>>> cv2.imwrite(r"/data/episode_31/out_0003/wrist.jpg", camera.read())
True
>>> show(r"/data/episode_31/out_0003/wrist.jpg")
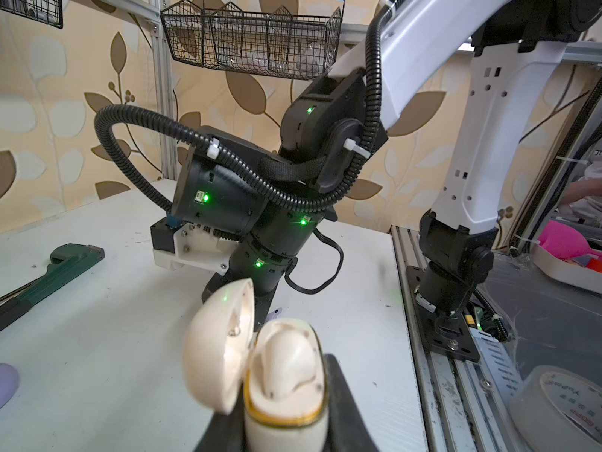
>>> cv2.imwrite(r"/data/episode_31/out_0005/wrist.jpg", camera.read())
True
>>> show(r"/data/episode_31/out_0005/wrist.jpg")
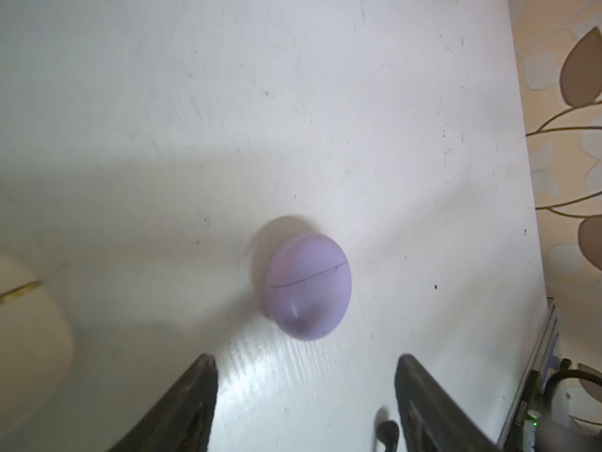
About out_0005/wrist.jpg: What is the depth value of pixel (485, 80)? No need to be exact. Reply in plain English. The range from the camera to pixel (485, 80) is 334 mm.
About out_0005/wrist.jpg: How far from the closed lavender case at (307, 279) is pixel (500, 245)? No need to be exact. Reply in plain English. The estimated distance from the closed lavender case at (307, 279) to pixel (500, 245) is 343 mm.
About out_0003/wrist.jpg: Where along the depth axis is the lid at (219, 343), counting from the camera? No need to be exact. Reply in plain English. Looking through the camera, the lid at (219, 343) is about 67 mm away.
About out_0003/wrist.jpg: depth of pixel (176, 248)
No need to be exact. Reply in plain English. The distance between the lens and pixel (176, 248) is 251 mm.
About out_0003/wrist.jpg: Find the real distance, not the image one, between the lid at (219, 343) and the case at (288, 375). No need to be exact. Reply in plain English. The distance of the lid at (219, 343) from the case at (288, 375) is about 20 mm.
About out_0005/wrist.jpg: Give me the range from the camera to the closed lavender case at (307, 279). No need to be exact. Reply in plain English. The camera's distance to the closed lavender case at (307, 279) comes out to 117 mm.
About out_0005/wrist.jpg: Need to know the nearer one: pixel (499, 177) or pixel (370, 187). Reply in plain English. Of the two, pixel (499, 177) and pixel (370, 187), the one nearest the camera is pixel (370, 187).
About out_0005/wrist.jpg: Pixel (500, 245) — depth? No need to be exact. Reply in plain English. Looking through the camera, pixel (500, 245) is about 333 mm away.
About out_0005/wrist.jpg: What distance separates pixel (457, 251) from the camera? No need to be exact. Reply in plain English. Pixel (457, 251) is at a depth of 256 mm.
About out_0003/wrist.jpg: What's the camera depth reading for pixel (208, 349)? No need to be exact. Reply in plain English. The camera is separated from pixel (208, 349) by 66 mm.
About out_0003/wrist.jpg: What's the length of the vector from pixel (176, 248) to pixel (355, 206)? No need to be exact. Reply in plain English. Pixel (176, 248) and pixel (355, 206) are 565 mm apart.
